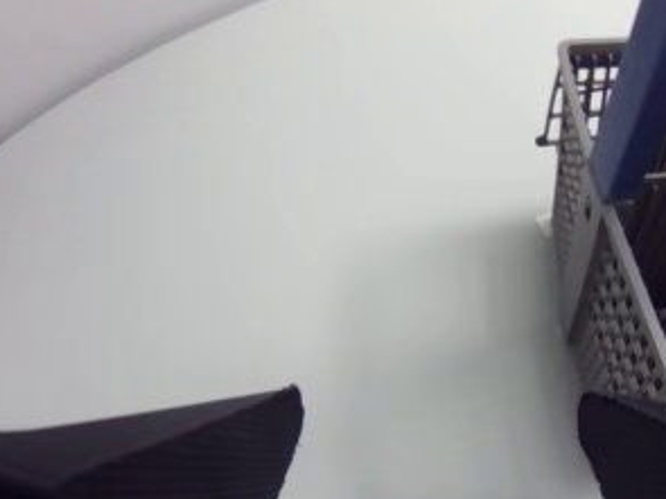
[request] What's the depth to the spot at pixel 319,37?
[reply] 0.424 metres
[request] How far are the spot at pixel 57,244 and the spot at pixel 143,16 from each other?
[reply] 0.262 metres
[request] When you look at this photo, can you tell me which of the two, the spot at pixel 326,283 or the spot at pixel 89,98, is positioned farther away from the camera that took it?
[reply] the spot at pixel 89,98
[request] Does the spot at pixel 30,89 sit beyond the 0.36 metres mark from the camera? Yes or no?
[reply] yes
